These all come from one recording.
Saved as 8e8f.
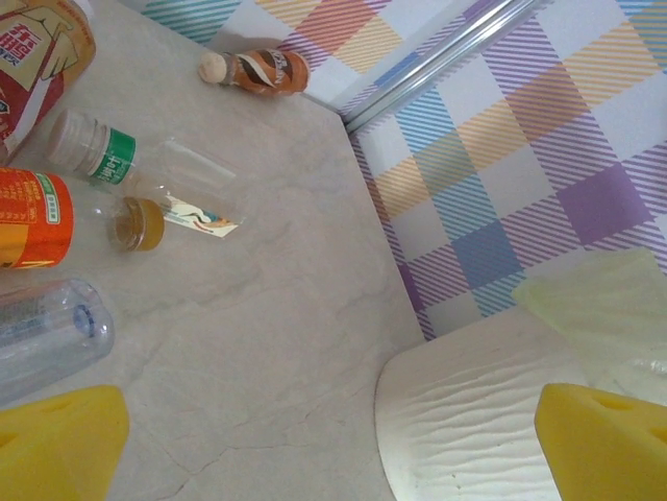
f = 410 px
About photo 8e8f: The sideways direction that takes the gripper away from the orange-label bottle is right.
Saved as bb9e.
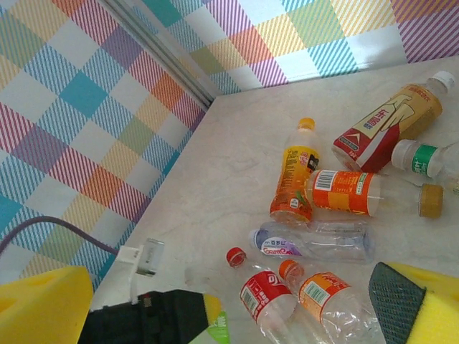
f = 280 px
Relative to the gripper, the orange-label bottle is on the right.
